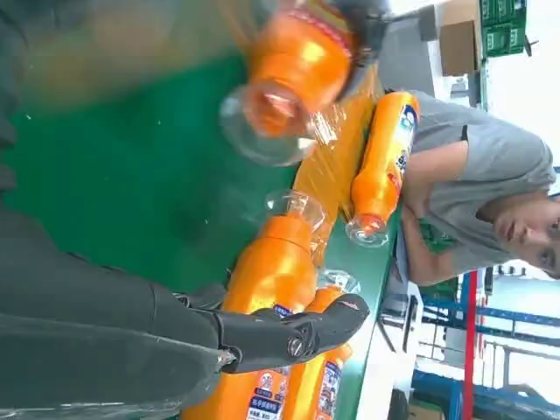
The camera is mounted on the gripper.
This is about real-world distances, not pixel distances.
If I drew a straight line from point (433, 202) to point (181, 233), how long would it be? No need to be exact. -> ~74 cm
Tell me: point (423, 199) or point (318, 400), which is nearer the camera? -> point (318, 400)
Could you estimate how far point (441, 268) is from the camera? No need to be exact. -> ~101 cm
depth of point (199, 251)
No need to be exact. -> ~32 cm
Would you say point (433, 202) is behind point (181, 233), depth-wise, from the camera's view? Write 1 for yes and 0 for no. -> 1
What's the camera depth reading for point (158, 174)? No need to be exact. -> ~28 cm
